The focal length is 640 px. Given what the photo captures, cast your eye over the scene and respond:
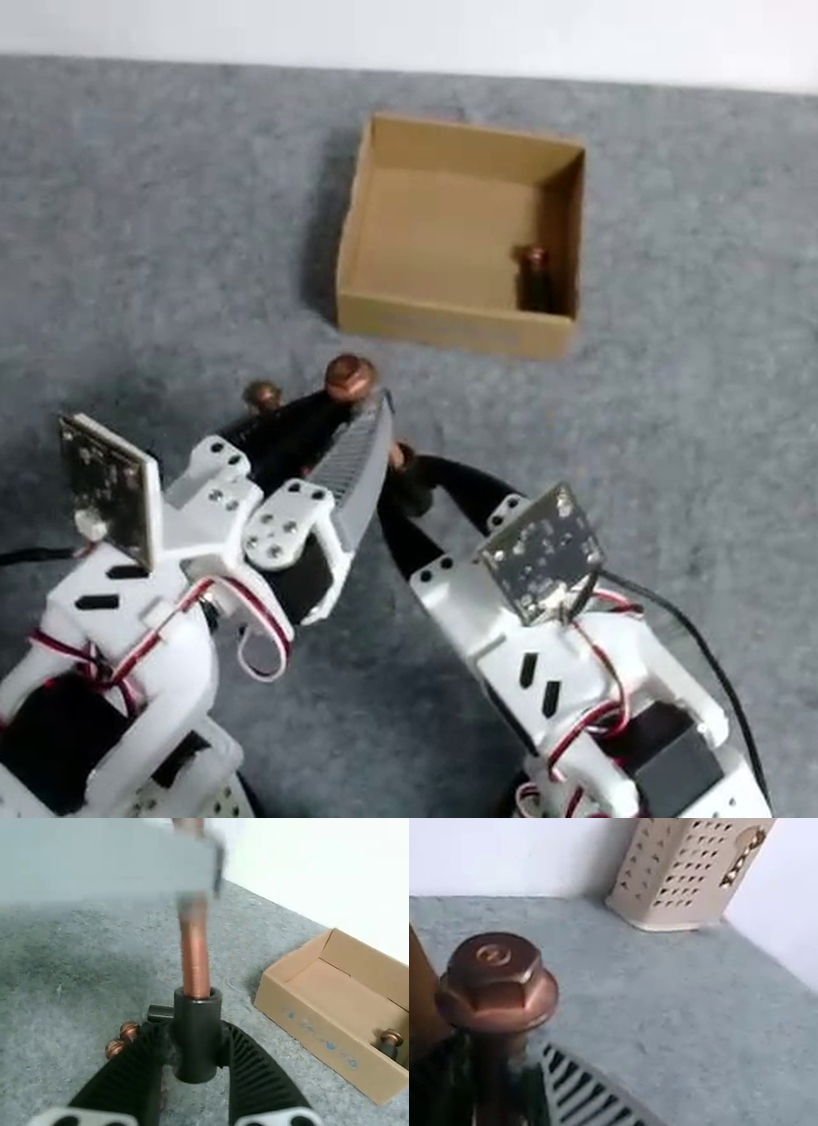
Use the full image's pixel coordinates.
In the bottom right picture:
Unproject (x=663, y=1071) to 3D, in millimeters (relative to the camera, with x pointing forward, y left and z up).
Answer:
(512, -38, -77)

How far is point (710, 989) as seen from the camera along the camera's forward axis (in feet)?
2.20

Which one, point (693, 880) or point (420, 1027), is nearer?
point (420, 1027)

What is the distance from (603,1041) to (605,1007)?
0.171 ft

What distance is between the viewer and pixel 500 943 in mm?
119

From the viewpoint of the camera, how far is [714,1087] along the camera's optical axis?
1.710 ft

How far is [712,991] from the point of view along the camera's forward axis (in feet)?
2.20

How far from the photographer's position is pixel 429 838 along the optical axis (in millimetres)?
559

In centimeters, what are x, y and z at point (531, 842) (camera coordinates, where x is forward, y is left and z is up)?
(64.0, 8.3, 13.2)

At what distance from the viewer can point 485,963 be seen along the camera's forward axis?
0.11 metres

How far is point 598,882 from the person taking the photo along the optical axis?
0.74 metres

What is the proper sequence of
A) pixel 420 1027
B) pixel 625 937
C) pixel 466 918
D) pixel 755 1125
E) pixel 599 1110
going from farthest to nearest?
pixel 625 937
pixel 466 918
pixel 755 1125
pixel 420 1027
pixel 599 1110

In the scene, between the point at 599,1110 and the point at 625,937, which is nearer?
the point at 599,1110

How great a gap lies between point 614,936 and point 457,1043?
1.879ft

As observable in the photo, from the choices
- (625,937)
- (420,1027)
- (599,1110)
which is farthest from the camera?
(625,937)

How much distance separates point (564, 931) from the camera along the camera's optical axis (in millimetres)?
657

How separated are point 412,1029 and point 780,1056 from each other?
1.125 ft

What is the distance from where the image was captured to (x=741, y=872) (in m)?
0.78

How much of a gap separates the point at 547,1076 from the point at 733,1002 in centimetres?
56.7

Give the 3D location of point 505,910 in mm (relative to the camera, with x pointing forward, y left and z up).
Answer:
(645, 110, 63)

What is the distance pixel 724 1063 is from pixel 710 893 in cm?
27.0

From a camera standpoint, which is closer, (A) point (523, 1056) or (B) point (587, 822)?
(A) point (523, 1056)
